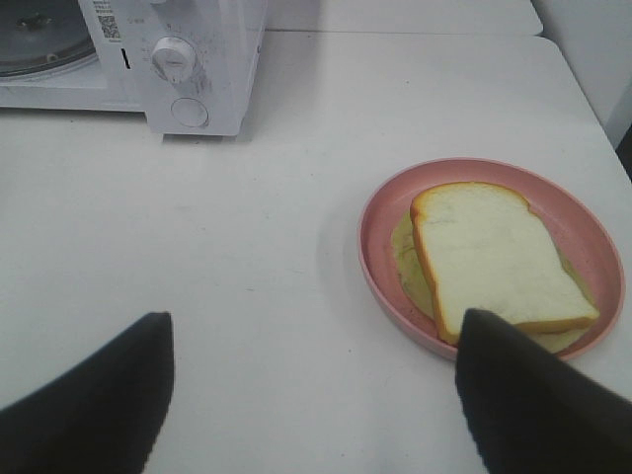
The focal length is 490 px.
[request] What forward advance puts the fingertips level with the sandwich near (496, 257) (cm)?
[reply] 23.4 cm
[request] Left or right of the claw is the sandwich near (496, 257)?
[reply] right
